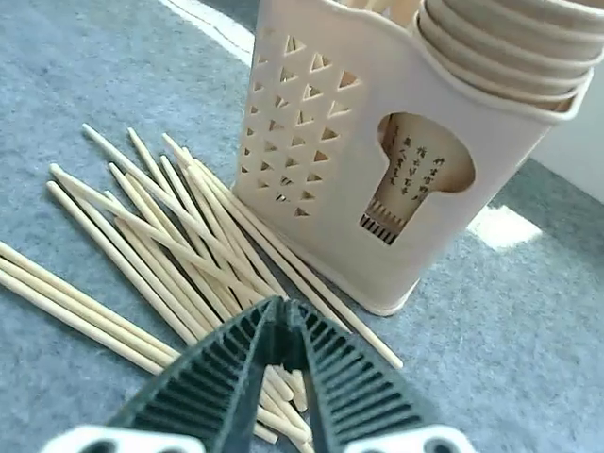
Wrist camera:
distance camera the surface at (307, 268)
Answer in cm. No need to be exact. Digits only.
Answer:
27
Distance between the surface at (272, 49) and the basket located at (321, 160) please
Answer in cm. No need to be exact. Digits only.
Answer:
6
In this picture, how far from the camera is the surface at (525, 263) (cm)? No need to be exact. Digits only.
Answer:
35
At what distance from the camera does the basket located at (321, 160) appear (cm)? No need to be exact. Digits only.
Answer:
23
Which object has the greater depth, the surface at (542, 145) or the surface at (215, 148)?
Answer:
surface at (542, 145)
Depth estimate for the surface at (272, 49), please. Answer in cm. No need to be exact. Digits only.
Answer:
21
